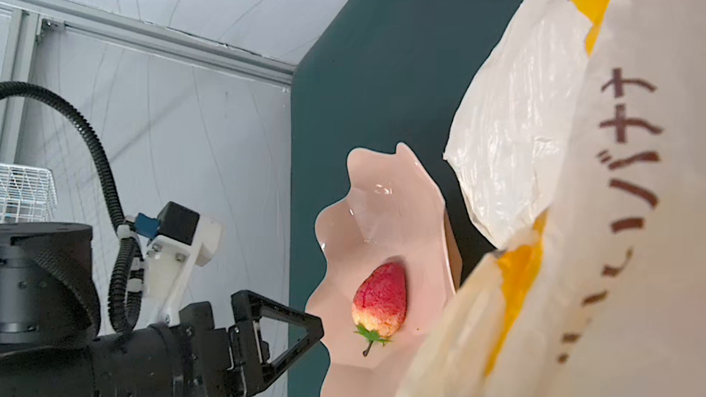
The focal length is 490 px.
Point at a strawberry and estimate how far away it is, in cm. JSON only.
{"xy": [378, 301], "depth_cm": 49.5}
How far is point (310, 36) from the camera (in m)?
0.837
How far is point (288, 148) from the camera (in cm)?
87.6
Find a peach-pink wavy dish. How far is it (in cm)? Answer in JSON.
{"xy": [389, 219], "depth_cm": 53.0}
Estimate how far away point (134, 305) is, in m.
0.334
